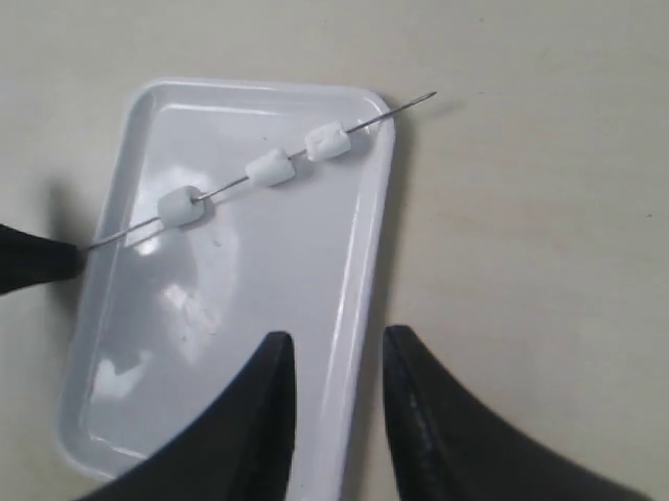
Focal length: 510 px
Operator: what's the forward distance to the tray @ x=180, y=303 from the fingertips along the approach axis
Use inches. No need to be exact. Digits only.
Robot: 8
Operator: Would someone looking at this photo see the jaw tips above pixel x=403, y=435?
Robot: yes
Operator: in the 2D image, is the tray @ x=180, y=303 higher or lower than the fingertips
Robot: higher
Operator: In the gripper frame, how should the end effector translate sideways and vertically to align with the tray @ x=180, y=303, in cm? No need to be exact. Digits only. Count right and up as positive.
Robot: -10, -9
